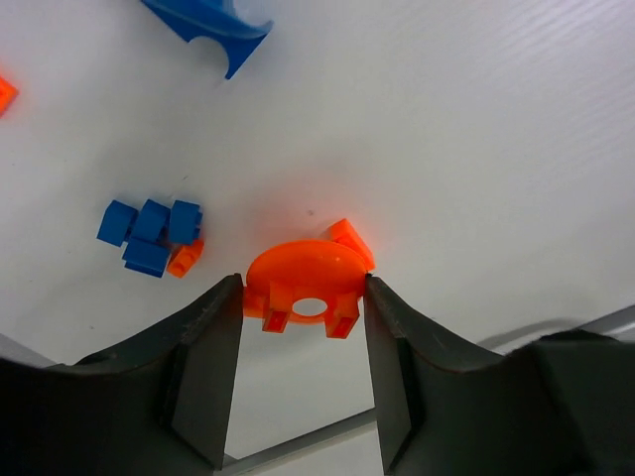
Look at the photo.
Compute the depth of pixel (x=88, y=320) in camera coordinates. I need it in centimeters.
19.3 centimeters
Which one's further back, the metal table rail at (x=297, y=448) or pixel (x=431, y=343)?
The metal table rail at (x=297, y=448)
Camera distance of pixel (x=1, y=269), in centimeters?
17.1 centimeters
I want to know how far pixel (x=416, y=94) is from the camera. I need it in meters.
0.132 meters
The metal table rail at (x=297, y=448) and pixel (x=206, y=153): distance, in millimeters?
221 millimeters
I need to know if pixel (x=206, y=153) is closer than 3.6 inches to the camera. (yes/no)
No
